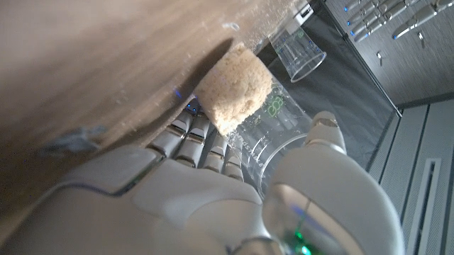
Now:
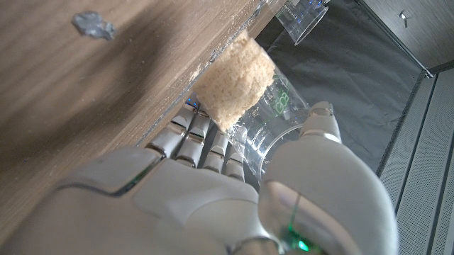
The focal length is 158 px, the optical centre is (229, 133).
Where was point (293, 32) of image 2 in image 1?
[290, 68]
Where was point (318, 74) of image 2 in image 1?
[307, 102]
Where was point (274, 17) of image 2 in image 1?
[269, 43]
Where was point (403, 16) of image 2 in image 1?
[379, 56]
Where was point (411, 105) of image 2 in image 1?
[383, 139]
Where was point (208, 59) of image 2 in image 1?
hidden
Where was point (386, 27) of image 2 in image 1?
[367, 67]
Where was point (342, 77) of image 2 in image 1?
[328, 108]
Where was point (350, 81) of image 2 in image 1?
[334, 112]
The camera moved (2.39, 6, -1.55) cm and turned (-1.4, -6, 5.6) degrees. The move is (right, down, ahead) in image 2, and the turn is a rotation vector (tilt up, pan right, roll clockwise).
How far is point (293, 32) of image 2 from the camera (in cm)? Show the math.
Match in image 1: (290, 68)
Lens distortion: small, but non-square pixels can throw off triangulation
Depth by eye ≈ 39.6 cm
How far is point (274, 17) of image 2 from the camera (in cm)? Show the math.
Match in image 1: (269, 43)
Lens distortion: small, but non-square pixels can throw off triangulation
Depth by eye ≈ 71.6 cm
